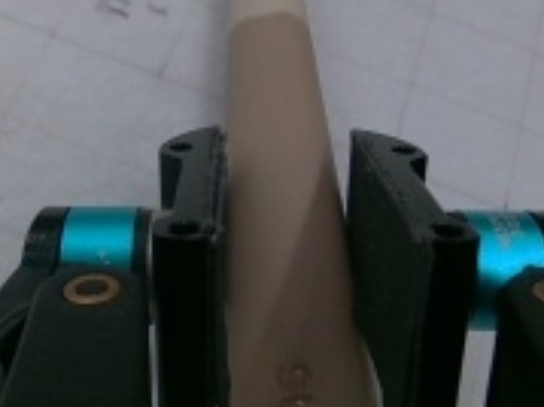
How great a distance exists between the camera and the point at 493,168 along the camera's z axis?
0.443ft

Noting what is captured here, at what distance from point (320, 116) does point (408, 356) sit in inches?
1.74

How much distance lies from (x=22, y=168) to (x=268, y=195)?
0.161 ft

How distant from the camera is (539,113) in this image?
141 mm

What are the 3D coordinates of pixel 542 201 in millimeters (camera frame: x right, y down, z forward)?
(53, -1, 134)

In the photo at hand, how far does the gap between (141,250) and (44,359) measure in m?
0.021

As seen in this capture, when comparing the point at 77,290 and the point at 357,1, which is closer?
the point at 77,290

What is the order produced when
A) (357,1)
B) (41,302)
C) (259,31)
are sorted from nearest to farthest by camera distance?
(41,302)
(259,31)
(357,1)

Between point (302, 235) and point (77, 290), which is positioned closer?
point (77, 290)

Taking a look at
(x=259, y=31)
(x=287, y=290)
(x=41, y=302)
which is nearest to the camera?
(x=41, y=302)

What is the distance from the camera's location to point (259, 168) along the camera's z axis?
100 mm

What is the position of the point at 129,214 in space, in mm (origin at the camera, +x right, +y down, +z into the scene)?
(-17, 1, 80)

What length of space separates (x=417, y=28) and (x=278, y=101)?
5.3cm

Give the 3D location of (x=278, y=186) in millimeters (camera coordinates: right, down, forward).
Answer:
(1, -3, 98)

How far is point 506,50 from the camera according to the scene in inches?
5.72

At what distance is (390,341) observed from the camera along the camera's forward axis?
0.265ft

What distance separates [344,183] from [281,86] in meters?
0.021

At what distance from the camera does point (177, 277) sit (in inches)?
2.78

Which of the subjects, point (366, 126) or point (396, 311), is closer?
point (396, 311)

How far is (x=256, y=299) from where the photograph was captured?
0.088m

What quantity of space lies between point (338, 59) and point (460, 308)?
0.245 feet

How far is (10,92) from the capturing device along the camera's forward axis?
12.1 centimetres

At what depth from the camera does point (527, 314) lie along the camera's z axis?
67 mm
